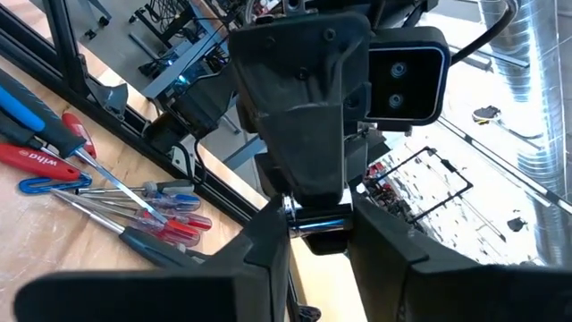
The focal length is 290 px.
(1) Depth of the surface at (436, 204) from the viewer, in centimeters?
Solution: About 354.2 cm.
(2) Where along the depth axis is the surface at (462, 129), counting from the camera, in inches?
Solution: About 158.0 in.
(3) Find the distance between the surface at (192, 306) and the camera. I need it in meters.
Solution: About 0.036 m.
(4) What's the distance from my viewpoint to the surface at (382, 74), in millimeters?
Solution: About 163 mm.
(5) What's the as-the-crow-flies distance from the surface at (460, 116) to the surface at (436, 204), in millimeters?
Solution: About 1408 mm.
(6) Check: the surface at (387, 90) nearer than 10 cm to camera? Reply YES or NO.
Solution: NO.
